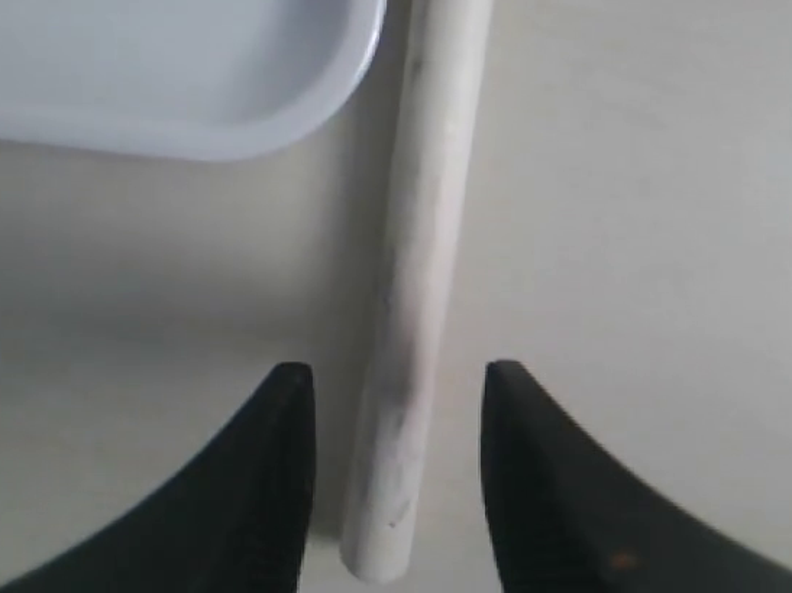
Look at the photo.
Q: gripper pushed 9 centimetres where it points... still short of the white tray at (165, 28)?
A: No.
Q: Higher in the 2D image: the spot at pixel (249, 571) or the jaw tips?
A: The jaw tips.
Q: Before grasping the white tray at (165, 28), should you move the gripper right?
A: No.
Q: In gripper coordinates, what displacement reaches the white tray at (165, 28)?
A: Left 4.3 centimetres, up 6.0 centimetres, forward 3.5 centimetres.
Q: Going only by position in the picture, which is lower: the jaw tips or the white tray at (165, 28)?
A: The jaw tips.
